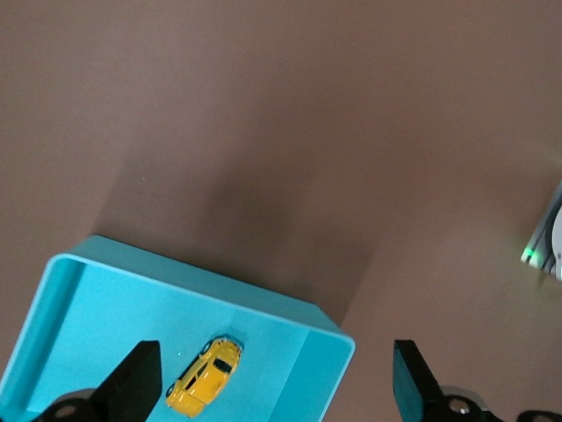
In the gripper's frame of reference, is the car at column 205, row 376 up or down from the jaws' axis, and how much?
You'd move 17.3 cm down.

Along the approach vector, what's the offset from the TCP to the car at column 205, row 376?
28.3 cm more.

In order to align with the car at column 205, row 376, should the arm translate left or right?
From what I can see, left.

